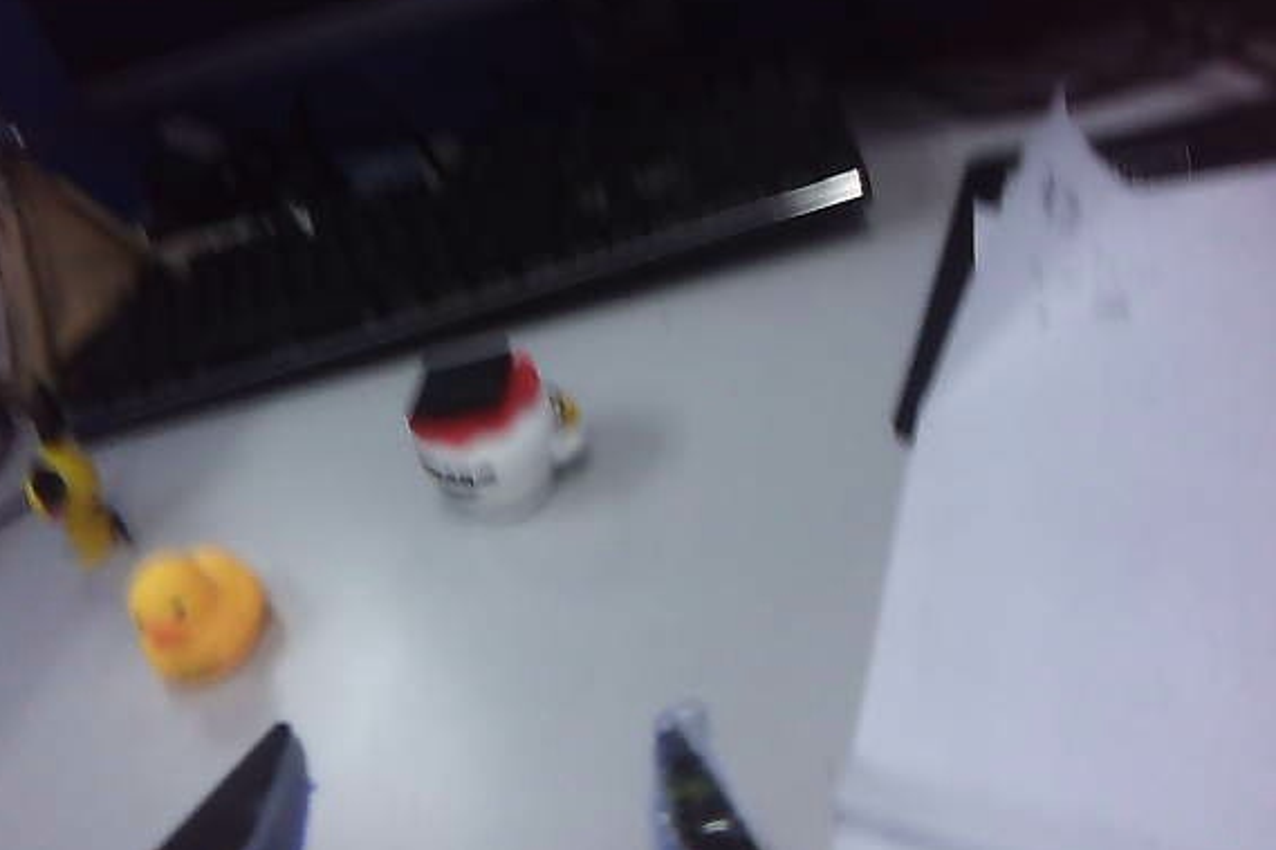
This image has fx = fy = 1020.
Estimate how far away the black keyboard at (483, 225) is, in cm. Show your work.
Actual span ≈ 43.1 cm
Edge pixels: (92, 339), (844, 121)
Apparent span = √((844 − 92)² + (339 − 121)²) = 783 px
Depth = focal length × actual span / apparent span = 1020 × 43.1 / 783 = 56.1 cm
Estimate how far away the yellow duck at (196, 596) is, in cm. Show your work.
Actual span ≈ 4.7 cm
Edge pixels: (189, 550), (210, 681)
Apparent span = √((210 − 189)² + (681 − 550)²) = 133 px
Depth = focal length × actual span / apparent span = 1020 × 4.7 / 133 = 36.0 cm
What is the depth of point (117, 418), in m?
0.544
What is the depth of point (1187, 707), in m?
0.243
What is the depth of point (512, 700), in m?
0.313
